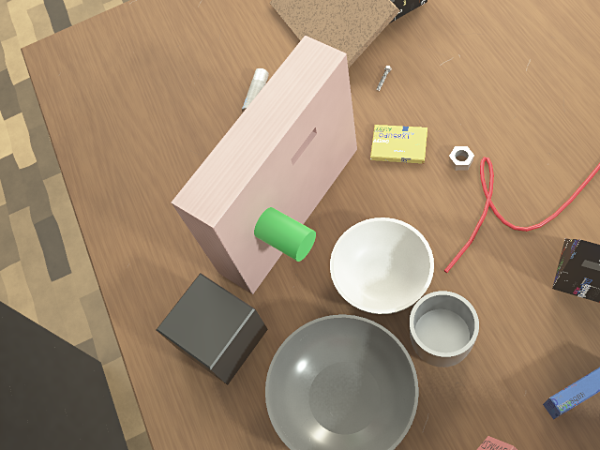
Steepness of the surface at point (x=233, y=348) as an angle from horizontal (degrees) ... 90
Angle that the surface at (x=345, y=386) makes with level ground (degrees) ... 0
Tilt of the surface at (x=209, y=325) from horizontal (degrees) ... 0
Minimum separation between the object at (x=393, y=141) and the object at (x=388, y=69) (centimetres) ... 4.2
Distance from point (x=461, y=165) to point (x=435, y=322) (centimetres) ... 15.1
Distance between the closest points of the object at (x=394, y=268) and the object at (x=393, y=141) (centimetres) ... 7.7
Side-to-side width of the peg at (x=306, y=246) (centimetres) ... 2.7
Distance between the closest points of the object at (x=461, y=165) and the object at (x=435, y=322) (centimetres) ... 13.3
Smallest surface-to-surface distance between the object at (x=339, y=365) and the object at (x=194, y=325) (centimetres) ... 2.9
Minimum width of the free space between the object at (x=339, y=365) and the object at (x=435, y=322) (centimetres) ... 1.0
